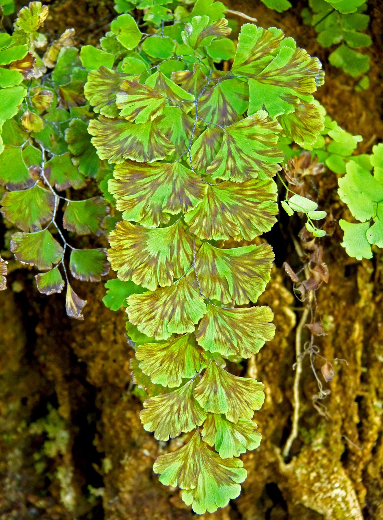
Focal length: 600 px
From the camera, how far is point (x=234, y=332), in inches? -> 5.7
For this image, determine the depth of the brown-tinged leaf at (x=154, y=191). Answer in inches. -> 5.6
which of point (x=208, y=341) and point (x=110, y=318) does the camera see from farther away -> point (x=110, y=318)
Could you check if point (x=41, y=247) is closer to the camera than 3 inches? (yes/no) -> No.
